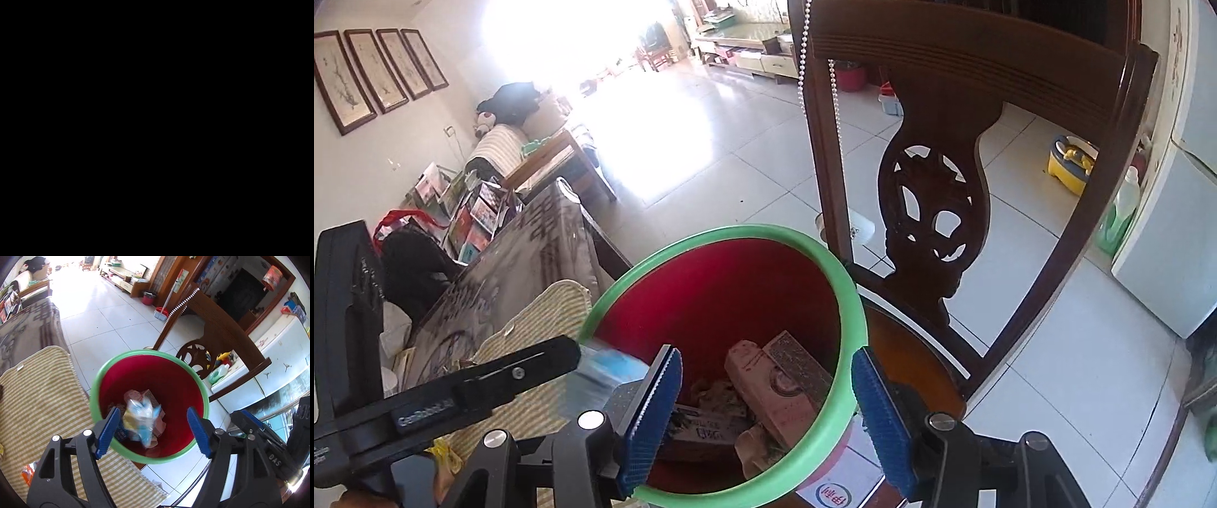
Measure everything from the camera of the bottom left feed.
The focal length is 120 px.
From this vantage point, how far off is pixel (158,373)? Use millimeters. The depth is 320mm.
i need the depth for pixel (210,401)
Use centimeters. 47.1cm.
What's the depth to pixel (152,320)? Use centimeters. That's 173.6cm.
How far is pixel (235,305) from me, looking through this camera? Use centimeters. 226.3cm from the camera.
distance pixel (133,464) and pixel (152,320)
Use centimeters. About 188.6cm apart.
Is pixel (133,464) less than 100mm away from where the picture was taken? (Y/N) N
